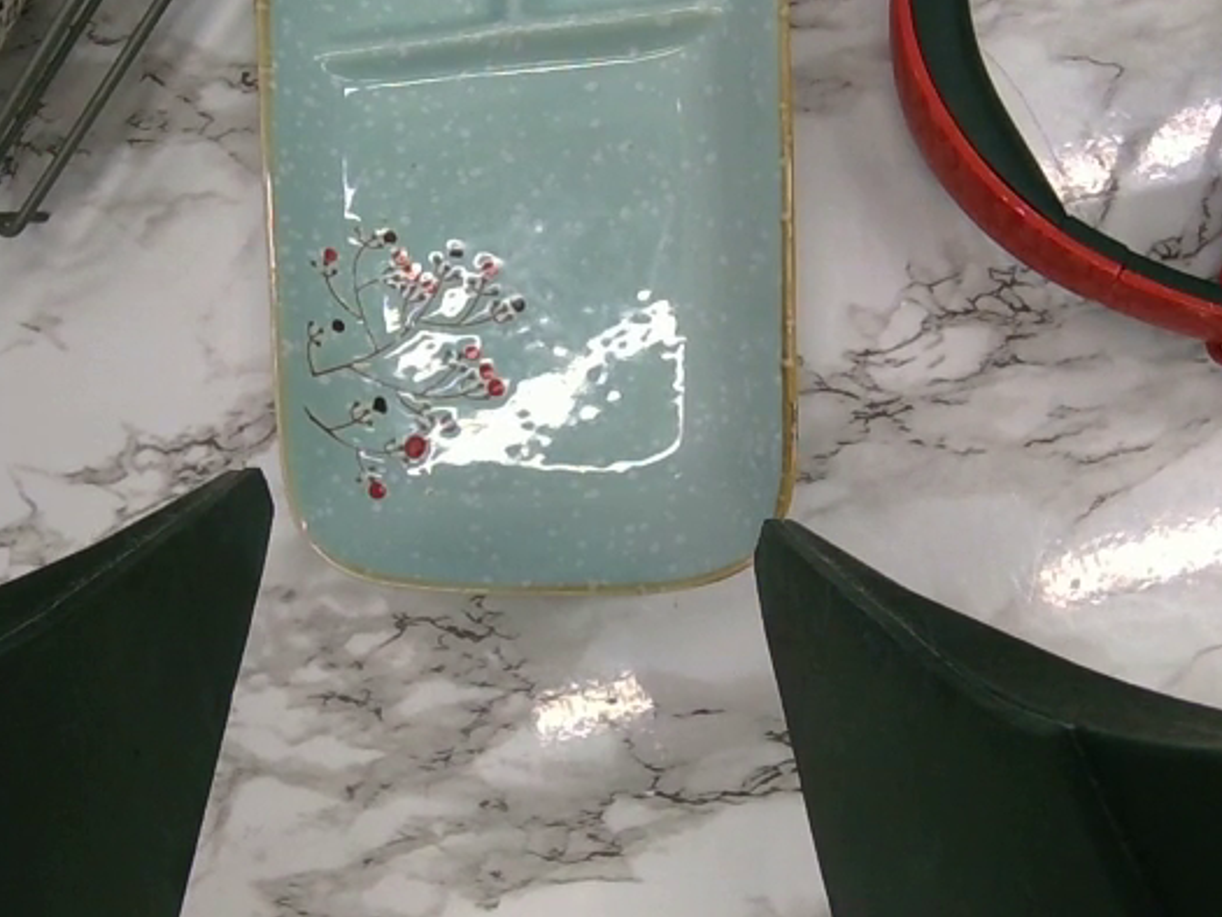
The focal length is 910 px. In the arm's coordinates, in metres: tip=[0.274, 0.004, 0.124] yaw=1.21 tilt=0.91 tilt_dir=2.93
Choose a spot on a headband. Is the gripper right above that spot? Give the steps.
Headband: pixel (957, 117)
Where the gripper would land: (581, 501)
Gap right in the picture ~ 0.088 m
Gap up in the picture ~ 0.088 m
Picture right, in the arm's axes = (cos(yaw), sin(yaw)) = (cos(1.21), sin(1.21)) = (0.353, 0.936)
Picture up, in the arm's axes = (-sin(yaw), cos(yaw)) = (-0.936, 0.353)
Move = gap right * picture right + gap up * picture up = 0.088 * (0.353, 0.936) + 0.088 * (-0.936, 0.353) = (-0.051, 0.113) m
Target = tip + move = (0.274, 0.004) + (-0.051, 0.113) = (0.223, 0.117) m
Length of the move = sqrt((-0.051)**2 + 0.113**2) = 0.124 m
Lined up (within 0.02 m)? 0.124 >= 0.02, so no
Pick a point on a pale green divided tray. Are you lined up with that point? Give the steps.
Pale green divided tray: pixel (527, 129)
Where the gripper would land: (581, 501)
Gap right in the picture ~ -0.014 m
Gap up in the picture ~ 0.100 m
Picture right, in the arm's axes = (cos(yaw), sin(yaw)) = (cos(1.21), sin(1.21)) = (0.353, 0.936)
Picture up, in the arm's axes = (-sin(yaw), cos(yaw)) = (-0.936, 0.353)
Move = gap right * picture right + gap up * picture up = -0.014 * (0.353, 0.936) + 0.100 * (-0.936, 0.353) = (-0.099, 0.022) m
Target = tip + move = (0.274, 0.004) + (-0.099, 0.022) = (0.175, 0.026) m
Length of the move = sqrt((-0.099)**2 + 0.022**2) = 0.101 m
Lined up (within 0.02 m)? 0.101 >= 0.02, so no
